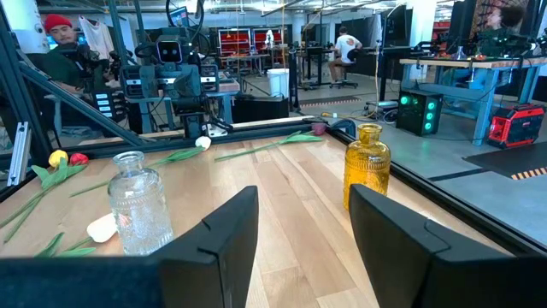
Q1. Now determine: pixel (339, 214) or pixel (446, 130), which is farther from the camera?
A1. pixel (446, 130)

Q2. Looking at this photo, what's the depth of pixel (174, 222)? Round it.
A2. approximately 42 centimeters

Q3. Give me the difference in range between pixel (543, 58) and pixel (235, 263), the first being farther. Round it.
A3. approximately 261 centimeters

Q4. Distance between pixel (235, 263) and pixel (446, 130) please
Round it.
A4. approximately 396 centimeters

